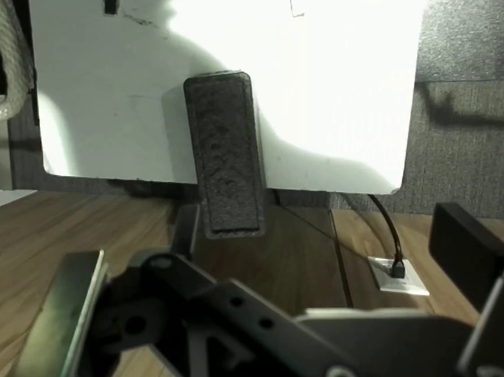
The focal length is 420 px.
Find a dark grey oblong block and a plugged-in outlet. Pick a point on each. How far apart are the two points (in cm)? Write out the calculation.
Dark grey oblong block: at (218, 93), depth ≈ 30.3 cm
Plugged-in outlet: at (408, 285), depth ≈ 77.4 cm
Offset across the image ≈ 41.3 cm
Depth offset = 77.4 - 30.3 = 47.1 cm
Distance = sqrt(offset across the image^2 + depth offset^2) = sqrt(41.3^2 + 47.1^2) = 62.6 cm
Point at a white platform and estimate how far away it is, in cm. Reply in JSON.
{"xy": [205, 21], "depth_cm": 32.0}
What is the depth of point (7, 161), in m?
1.277
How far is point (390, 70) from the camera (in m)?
0.308
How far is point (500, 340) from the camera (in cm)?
7.8
